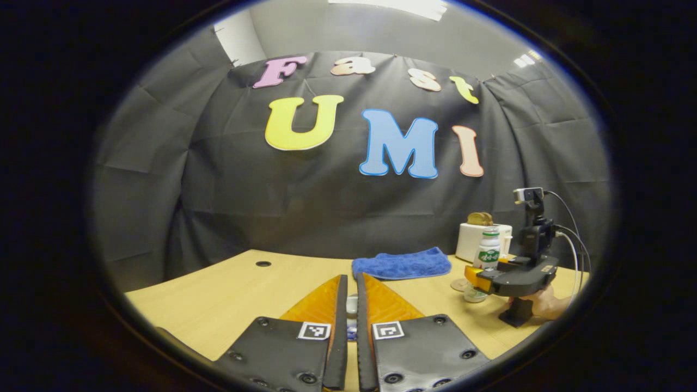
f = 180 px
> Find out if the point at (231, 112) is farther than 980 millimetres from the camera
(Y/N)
N
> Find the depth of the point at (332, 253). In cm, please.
Depth: 68.4 centimetres.
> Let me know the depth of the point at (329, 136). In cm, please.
The point at (329, 136) sits about 64.9 centimetres away.
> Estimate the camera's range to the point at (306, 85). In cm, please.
Looks like 66.7 centimetres.
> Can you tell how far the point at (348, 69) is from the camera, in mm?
Roughly 680 millimetres.
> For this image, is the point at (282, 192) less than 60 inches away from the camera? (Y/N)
Y
